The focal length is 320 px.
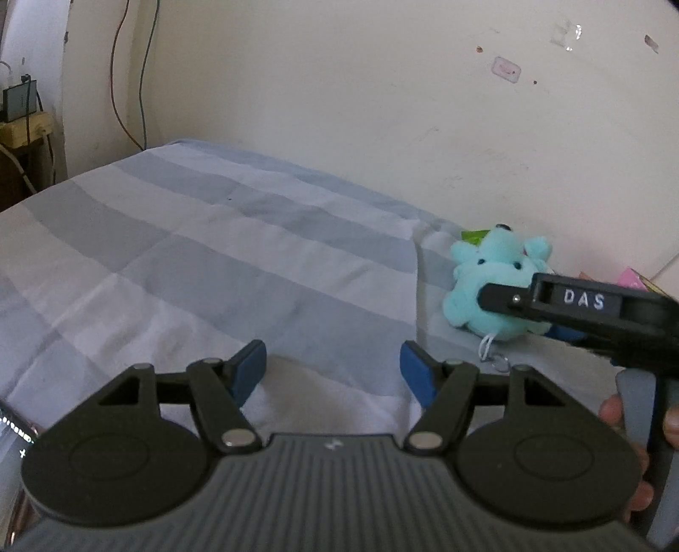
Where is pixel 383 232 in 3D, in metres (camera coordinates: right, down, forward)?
(0.050, -0.045, 0.313)

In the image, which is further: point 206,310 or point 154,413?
point 206,310

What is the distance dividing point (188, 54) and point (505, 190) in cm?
51.3

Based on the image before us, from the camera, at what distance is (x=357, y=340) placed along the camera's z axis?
19.0cm

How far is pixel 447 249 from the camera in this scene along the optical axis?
0.321 meters

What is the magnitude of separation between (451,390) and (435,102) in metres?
0.361

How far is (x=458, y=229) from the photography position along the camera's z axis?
385mm

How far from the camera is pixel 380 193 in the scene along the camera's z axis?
406 mm

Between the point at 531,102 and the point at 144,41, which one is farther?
the point at 144,41

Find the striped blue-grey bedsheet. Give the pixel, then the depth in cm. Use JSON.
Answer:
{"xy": [191, 254], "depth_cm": 21.8}

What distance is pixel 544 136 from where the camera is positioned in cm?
30.4

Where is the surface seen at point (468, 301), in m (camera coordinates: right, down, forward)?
(0.095, 0.017, 0.207)

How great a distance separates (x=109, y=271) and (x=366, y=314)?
0.606 feet

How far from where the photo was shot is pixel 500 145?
331 millimetres

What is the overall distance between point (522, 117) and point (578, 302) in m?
0.296

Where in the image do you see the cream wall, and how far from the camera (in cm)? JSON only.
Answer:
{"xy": [339, 85], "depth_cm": 35.1}

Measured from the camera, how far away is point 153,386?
0.076m

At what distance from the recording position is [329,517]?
0.132 feet
